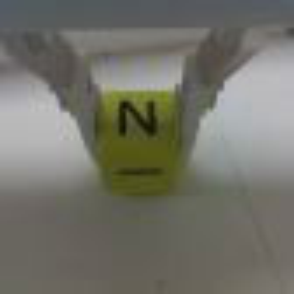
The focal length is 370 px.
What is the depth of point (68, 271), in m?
0.162
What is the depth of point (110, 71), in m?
0.237
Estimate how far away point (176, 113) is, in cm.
18.1
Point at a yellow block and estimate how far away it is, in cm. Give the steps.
Position in the image: (138, 141)
Edge pixels: (99, 141), (176, 141)
Size in the image = 176 - 99 = 77 px
Actual size ≈ 3.6 cm
Depth = focal length * actual size / size in the image = 370 * 3.6 / 77 = 17.3 cm
